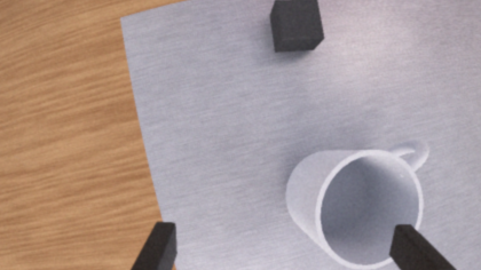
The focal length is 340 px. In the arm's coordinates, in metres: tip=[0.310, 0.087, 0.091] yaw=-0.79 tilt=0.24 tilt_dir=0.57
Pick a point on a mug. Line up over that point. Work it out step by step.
Mug: pixel (357, 200)
Going straight down, the gripper lands at: (253, 195)
Gap right in the picture ≈ 0.091 m
Gap up in the picture ≈ -0.003 m
Picture right, in the arm's axes = (cos(yaw), sin(yaw)) = (cos(-0.79), sin(-0.79)) = (0.704, -0.710)
Picture up, in the arm's axes = (-sin(yaw), cos(yaw)) = (0.710, 0.704)
Move = gap right · picture right + gap up · picture up = 0.091 · (0.704, -0.710) + (-0.003) · (0.710, 0.704) = (0.062, -0.067) m
Goal = tip + move = (0.310, 0.087) + (0.062, -0.067) = (0.372, 0.020) m
Length of the move = √(0.062² + (-0.067)²) = 0.091 m
Lined up to begin with (within 0.02 m)? 0.091 ≥ 0.02, so no
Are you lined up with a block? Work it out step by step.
Block: pixel (296, 24)
Going straight down, the gripper lands at: (253, 195)
Gap right in the picture ≈ 0.026 m
Gap up in the picture ≈ 0.135 m
Picture right, in the arm's axes = (cos(yaw), sin(yaw)) = (cos(-0.79), sin(-0.79)) = (0.704, -0.710)
Picture up, in the arm's axes = (-sin(yaw), cos(yaw)) = (0.710, 0.704)
Move = gap right · picture right + gap up · picture up = 0.026 · (0.704, -0.710) + 0.135 · (0.710, 0.704) = (0.114, 0.077) m
Goal = tip + move = (0.310, 0.087) + (0.114, 0.077) = (0.424, 0.164) m
Length of the move = √(0.114² + 0.077²) = 0.138 m
Lined up (within 0.02 m)? 0.138 ≥ 0.02, so no
